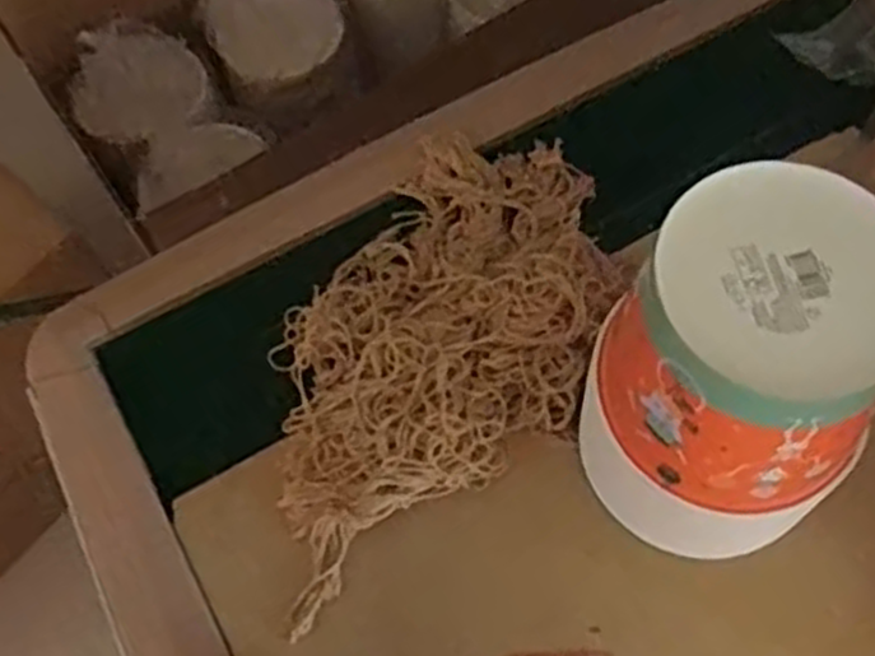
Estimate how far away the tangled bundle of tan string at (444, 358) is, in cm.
66.6
